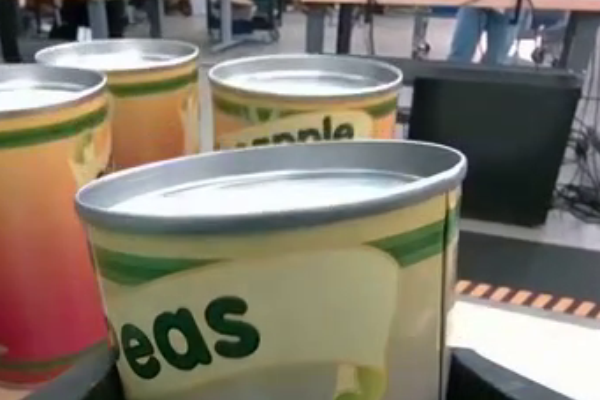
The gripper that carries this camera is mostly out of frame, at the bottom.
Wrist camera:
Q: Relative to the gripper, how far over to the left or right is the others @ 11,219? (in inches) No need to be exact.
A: Left by 3 inches.
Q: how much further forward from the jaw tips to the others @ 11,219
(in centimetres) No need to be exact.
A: Roughly 8 centimetres.
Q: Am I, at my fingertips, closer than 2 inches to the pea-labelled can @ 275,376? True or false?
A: True.
